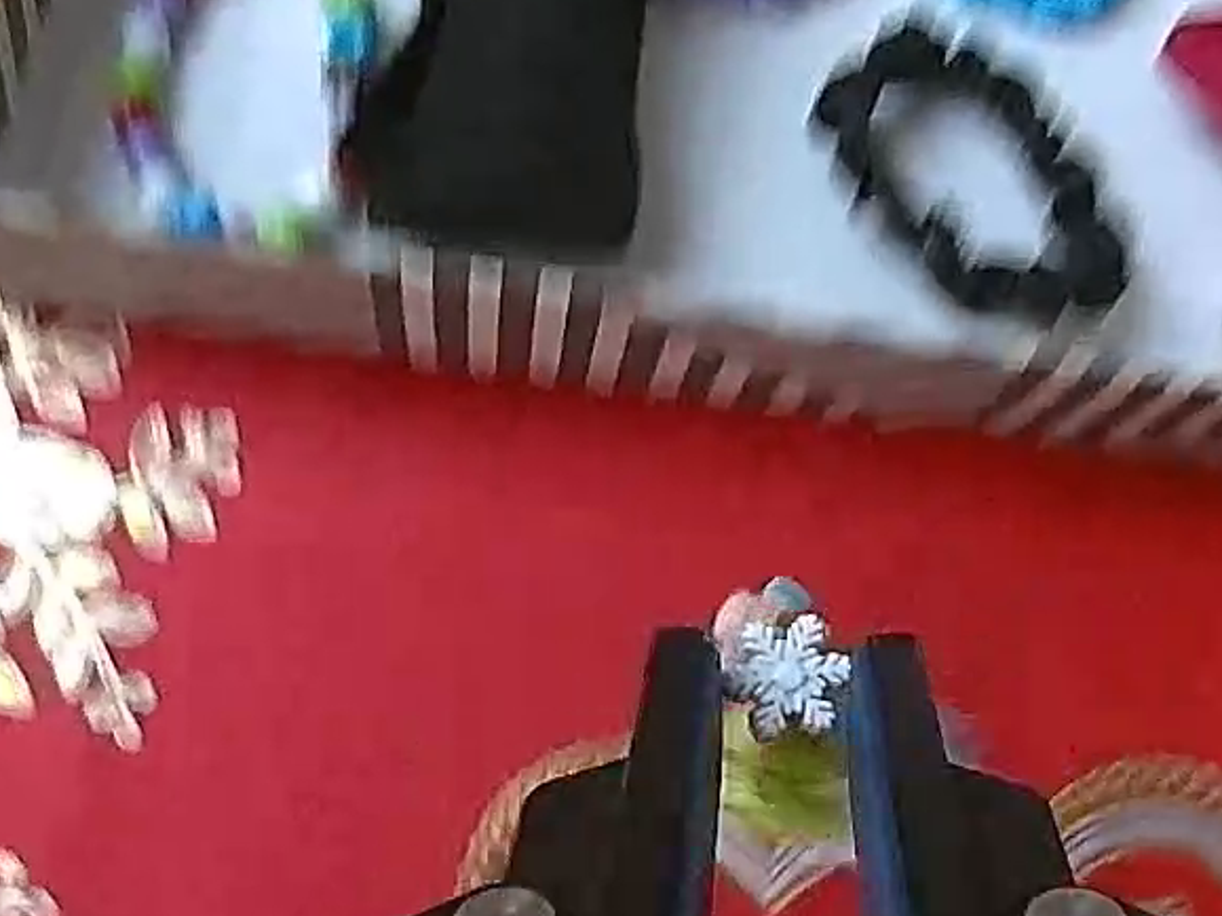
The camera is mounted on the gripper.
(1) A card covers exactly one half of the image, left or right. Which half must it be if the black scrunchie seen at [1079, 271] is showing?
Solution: left
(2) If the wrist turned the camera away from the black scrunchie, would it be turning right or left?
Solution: left
